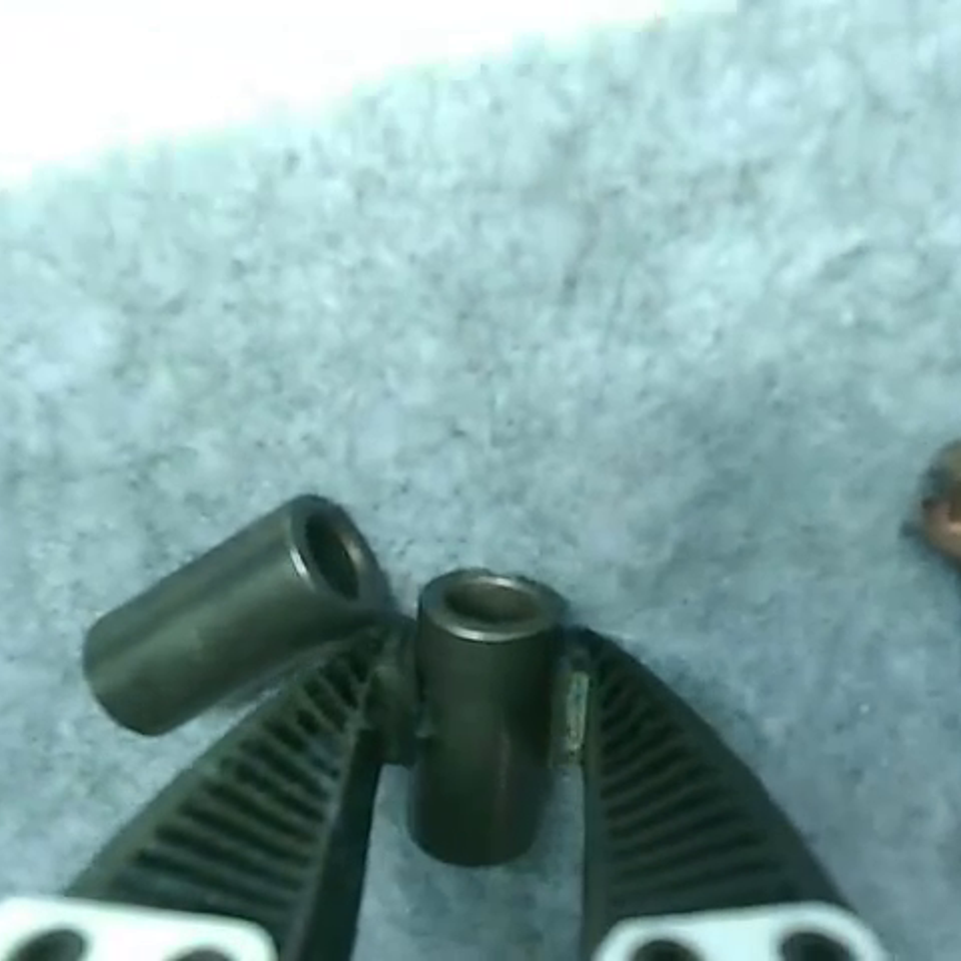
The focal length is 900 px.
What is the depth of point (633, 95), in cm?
9.6
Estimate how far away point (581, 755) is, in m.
0.106
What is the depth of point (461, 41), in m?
0.096
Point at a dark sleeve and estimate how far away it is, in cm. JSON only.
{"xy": [481, 751], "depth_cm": 10.6}
